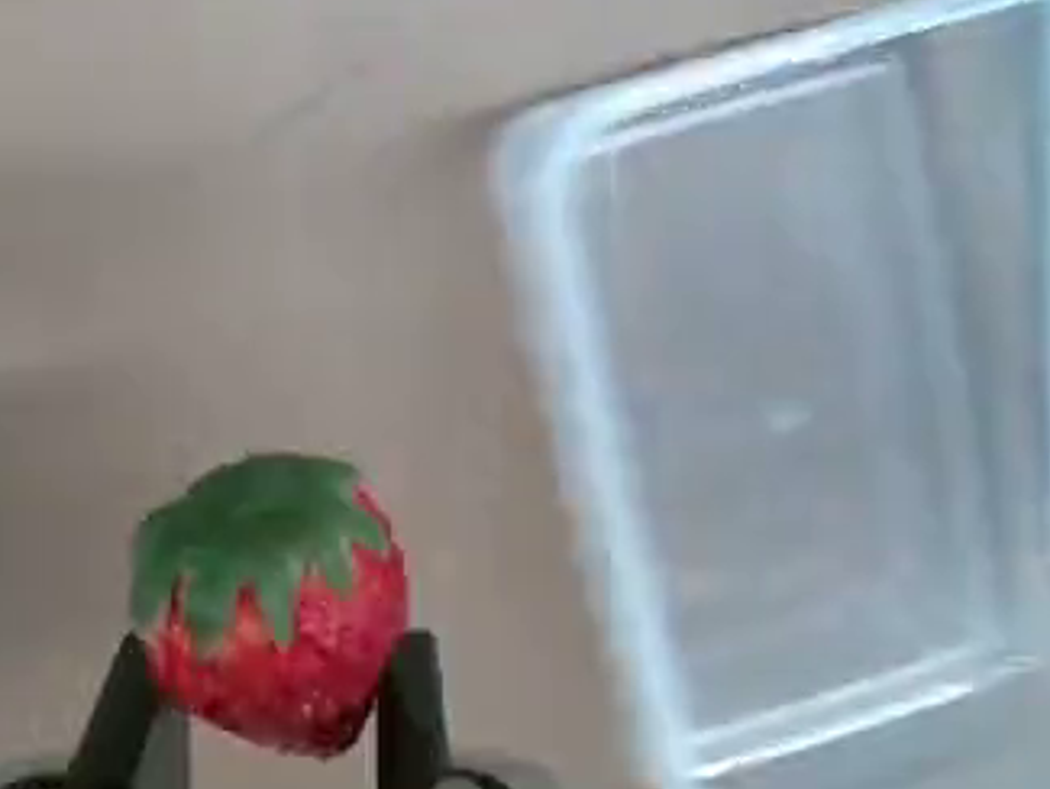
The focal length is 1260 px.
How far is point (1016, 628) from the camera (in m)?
0.322
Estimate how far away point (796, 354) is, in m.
0.308
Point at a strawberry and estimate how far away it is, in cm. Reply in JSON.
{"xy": [269, 580], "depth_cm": 13.6}
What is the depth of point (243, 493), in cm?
14.9
